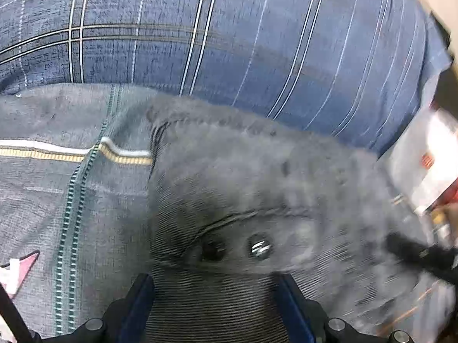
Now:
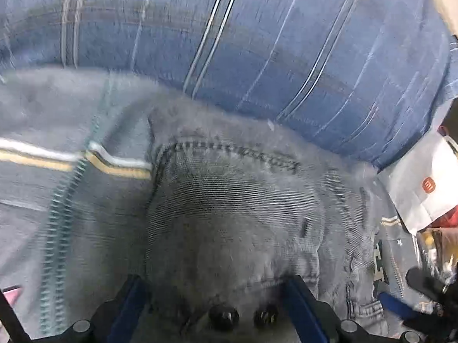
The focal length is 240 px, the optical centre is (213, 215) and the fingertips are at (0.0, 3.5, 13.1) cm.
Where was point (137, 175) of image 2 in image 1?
[142, 162]
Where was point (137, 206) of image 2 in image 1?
[143, 186]
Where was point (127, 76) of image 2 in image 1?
[129, 87]
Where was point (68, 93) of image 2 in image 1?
[78, 103]
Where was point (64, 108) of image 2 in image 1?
[75, 114]
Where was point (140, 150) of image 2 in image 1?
[144, 143]
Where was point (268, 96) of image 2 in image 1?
[257, 93]
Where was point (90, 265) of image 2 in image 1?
[101, 233]
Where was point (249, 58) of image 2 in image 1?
[234, 59]
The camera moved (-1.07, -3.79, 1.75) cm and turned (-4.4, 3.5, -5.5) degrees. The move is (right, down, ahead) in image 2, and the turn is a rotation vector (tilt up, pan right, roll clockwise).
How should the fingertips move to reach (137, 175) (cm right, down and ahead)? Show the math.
Match in image 1: (142, 162)
Lens distortion: small
Without the rotation = (142, 162) rotated by (4.4, -3.5, 5.5) degrees = (131, 133)
Shift in y = 133 − 175 = -42 px
Pixels from centre = 133 − 215 = -82 px
Depth = (focal length × move down − pixels from centre × move ahead) / shift = (240 × (-3.79) − (-82) × 1.75) / (-42) = (-909.6 − (-143.5)) / (-42) = -766.1 / (-42) = 18.2 cm
Right of the camera ≈ -6.0 cm
Down from the camera ≈ -3.2 cm
Offset = (right, down, depth) − fingertips = (-6.0, -3.2, 18.2) − (0.0, 3.5, 13.1) = (-6.0, -6.7, 5.1) cm
Between the fingers? no
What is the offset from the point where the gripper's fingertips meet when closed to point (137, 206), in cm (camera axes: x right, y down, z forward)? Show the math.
Match in image 1: (143, 186)
Lens distortion: small
Without the rotation = (143, 186) rotated by (4.4, -3.5, 5.5) degrees = (130, 159)
Shift in y = 159 − 206 = -47 px
Pixels from centre = 159 − 215 = -56 px
Depth = (focal length × move down − pixels from centre × move ahead) / shift = (240 × (-3.79) − (-56) × 1.75) / (-47) = (-909.6 − (-98)) / (-47) = -811.6 / (-47) = 17.3 cm
Right of the camera ≈ -5.7 cm
Down from the camera ≈ -0.7 cm
Offset = (right, down, depth) − fingertips = (-5.7, -0.7, 17.3) − (0.0, 3.5, 13.1) = (-5.7, -4.2, 4.2) cm
Between the fingers? no
